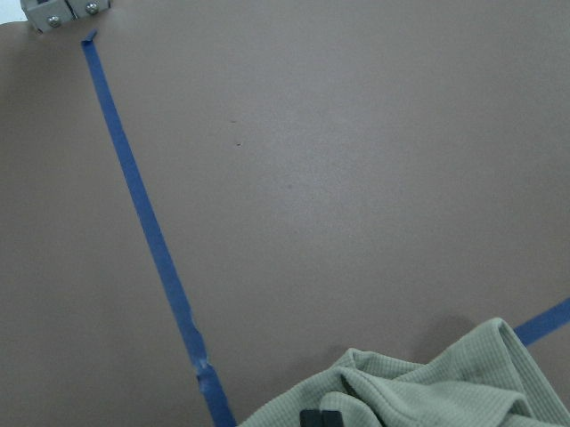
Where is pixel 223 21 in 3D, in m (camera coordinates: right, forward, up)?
(-0.052, 0.347, 0.161)

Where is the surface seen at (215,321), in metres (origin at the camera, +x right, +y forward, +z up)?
(-0.038, 0.224, -0.060)

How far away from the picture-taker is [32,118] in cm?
30.8

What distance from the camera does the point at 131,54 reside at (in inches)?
13.20

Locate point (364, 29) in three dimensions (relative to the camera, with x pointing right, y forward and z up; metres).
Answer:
(0.063, 0.332, 0.147)

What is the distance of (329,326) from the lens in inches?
8.63

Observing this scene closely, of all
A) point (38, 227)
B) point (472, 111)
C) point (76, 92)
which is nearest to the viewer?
point (38, 227)

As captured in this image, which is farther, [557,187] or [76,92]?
[76,92]

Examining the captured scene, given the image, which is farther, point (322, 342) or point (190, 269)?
point (190, 269)

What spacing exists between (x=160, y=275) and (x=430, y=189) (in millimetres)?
172

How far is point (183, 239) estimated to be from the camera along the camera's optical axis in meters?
0.251

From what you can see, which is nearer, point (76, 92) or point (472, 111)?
point (472, 111)

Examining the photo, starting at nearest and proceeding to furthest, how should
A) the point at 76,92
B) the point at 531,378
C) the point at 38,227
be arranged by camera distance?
the point at 531,378
the point at 38,227
the point at 76,92

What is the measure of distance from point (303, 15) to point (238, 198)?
182 mm

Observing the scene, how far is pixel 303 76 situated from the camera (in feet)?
1.020

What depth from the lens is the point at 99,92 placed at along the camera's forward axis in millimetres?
317

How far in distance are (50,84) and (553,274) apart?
374mm

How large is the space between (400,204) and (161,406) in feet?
0.570

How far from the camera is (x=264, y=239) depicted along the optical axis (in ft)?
0.811

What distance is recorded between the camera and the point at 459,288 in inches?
8.92

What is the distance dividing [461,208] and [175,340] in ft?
0.600

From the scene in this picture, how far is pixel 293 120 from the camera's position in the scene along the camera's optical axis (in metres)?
0.291

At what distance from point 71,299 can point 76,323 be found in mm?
15
